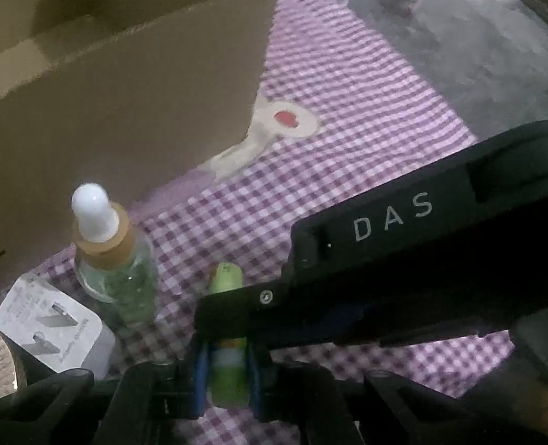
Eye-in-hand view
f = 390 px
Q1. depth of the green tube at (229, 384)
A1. About 0.129m

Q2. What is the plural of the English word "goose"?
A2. Geese

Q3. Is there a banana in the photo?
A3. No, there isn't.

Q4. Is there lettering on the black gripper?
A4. Yes, there is.

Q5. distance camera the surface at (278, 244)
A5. About 0.210m

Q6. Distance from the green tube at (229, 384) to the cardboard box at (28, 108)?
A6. About 0.118m

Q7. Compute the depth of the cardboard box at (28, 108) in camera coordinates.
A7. About 0.108m

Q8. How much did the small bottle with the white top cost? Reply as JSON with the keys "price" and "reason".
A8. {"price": null, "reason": "The photo can't show what the bottle cost."}

